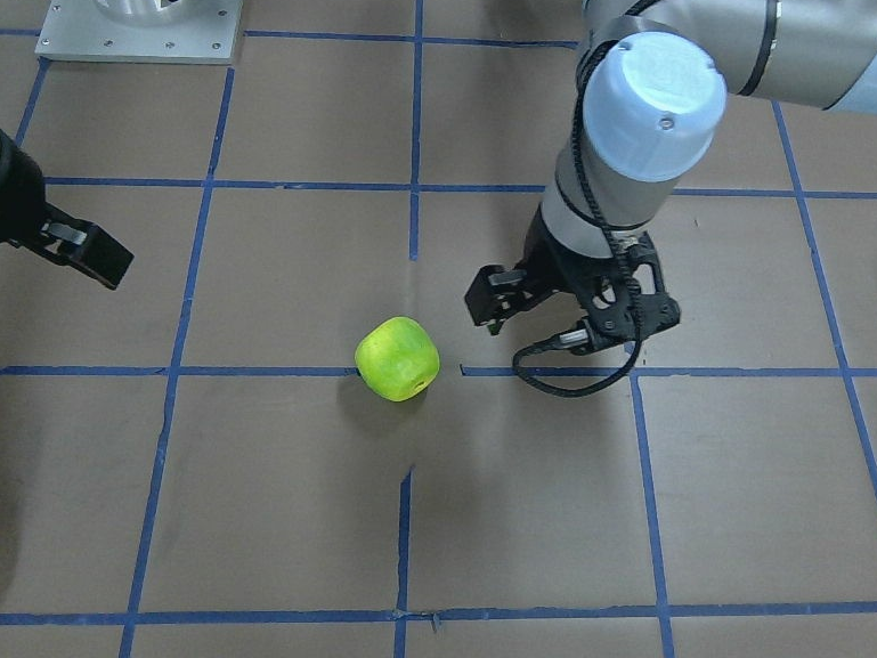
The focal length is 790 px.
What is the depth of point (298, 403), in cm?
83.2
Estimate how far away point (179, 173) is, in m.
0.96
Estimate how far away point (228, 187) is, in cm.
95.8
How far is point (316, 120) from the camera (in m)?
1.02
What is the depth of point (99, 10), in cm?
106.1
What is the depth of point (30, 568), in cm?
74.0
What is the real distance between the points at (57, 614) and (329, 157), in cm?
55.6
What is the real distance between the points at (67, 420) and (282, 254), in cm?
27.7
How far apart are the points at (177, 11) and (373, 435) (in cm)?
64.0
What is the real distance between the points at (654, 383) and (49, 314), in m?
0.66
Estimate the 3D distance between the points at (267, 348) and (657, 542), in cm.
44.9
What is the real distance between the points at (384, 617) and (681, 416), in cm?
35.9
